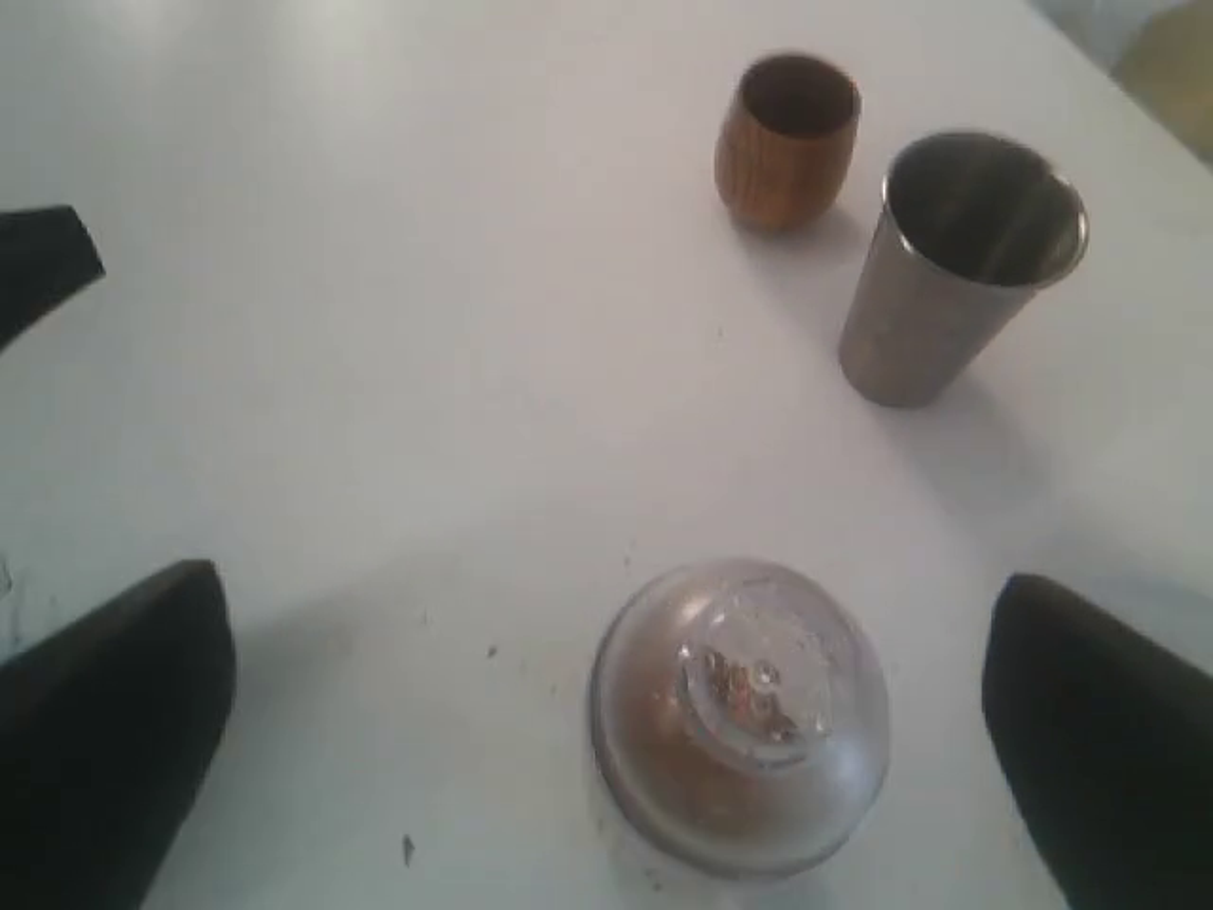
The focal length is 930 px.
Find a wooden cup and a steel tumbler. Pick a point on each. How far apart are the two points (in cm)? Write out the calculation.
Wooden cup: pixel (785, 143), depth ≈ 48.3 cm
Steel tumbler: pixel (982, 226), depth ≈ 44.2 cm
Gap in the image plane ≈ 9.9 cm
Depth gap = 48.3 - 44.2 = 4.1 cm
Straight-line distance = sqrt(gap in the image plane^2 + depth gap^2) = sqrt(9.9^2 + 4.1^2) = 10.7 cm
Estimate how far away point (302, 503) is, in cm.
45.3
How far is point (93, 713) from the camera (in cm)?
9.3
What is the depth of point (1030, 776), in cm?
11.2
